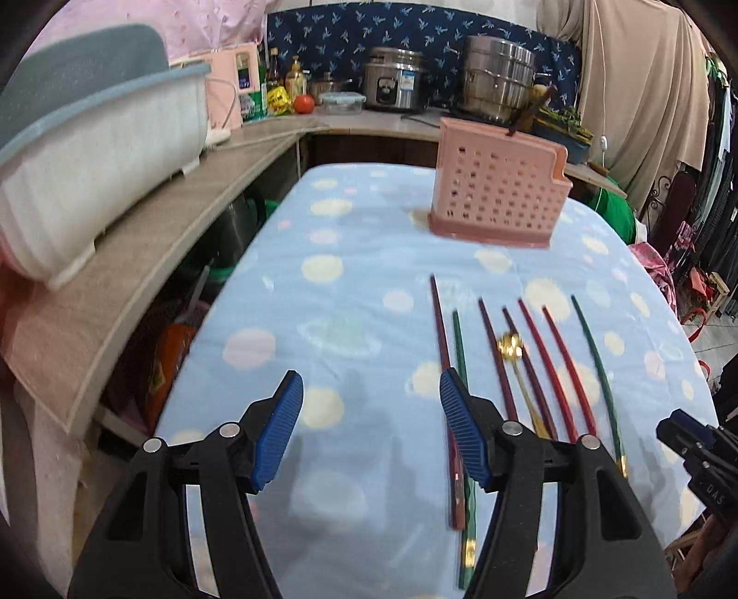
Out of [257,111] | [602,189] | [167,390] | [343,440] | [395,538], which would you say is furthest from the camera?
[602,189]

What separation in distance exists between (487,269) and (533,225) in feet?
0.36

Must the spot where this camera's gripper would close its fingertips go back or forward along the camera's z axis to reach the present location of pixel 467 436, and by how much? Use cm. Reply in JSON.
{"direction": "back", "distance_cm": 4.9}

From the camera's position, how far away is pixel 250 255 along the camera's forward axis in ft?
1.04

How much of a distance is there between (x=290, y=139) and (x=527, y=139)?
1.396ft

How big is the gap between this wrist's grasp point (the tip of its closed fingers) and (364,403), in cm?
8.1

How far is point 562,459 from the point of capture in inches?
2.35

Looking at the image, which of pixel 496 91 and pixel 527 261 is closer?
pixel 527 261

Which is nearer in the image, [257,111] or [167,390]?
[167,390]

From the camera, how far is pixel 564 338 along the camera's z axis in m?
0.24

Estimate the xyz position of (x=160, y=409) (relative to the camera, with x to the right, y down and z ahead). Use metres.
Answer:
(-0.302, 0.160, 0.304)

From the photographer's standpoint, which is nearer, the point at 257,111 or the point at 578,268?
the point at 578,268

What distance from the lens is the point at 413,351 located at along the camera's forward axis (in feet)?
0.76

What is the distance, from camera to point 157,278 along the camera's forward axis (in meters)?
0.20

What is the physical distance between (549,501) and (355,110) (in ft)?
3.42

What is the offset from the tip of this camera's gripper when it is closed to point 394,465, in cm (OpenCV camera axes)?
(1.6, 7.7, 3.6)

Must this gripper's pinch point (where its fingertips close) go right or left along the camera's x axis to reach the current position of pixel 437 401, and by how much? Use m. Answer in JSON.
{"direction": "right", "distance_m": 0.051}

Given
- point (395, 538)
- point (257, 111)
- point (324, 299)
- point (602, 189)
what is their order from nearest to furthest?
point (395, 538)
point (324, 299)
point (257, 111)
point (602, 189)

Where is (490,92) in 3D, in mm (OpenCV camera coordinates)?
(401, -687, 695)

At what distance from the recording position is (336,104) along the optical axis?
76.4 centimetres

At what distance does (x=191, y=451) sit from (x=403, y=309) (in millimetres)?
221

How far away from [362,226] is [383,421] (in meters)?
0.25

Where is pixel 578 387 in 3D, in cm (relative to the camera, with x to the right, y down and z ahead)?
(19.2, 8.2, 20.0)

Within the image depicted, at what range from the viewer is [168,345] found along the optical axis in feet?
1.12

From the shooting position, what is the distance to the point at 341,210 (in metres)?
0.40

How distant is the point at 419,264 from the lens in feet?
1.03
